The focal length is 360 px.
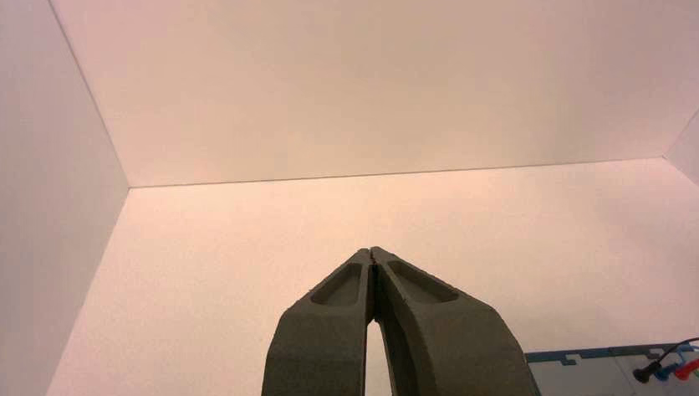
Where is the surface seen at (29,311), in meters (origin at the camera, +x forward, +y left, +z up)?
(0.390, 0.351, -0.124)

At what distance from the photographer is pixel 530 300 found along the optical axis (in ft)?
1.704

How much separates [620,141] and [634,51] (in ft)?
0.676

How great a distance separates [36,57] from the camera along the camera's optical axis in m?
0.423

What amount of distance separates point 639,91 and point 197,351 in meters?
0.854

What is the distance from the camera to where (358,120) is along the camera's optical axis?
61.8 cm

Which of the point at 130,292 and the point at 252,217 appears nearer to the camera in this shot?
the point at 130,292

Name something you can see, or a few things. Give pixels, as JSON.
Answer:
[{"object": "red plug", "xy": [686, 368]}]

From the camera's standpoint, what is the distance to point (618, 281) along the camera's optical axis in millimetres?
553

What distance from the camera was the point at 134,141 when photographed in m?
0.581

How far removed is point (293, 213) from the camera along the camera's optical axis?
618mm

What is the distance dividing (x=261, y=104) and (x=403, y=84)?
0.755 ft

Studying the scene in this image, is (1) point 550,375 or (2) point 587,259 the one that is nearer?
(1) point 550,375

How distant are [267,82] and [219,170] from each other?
19.0cm

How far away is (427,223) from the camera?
2.026 feet

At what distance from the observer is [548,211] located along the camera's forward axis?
0.656 meters

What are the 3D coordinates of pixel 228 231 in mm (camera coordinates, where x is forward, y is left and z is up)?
(582, 195, -54)

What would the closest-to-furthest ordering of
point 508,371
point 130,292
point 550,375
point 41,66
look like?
point 508,371 < point 550,375 < point 41,66 < point 130,292
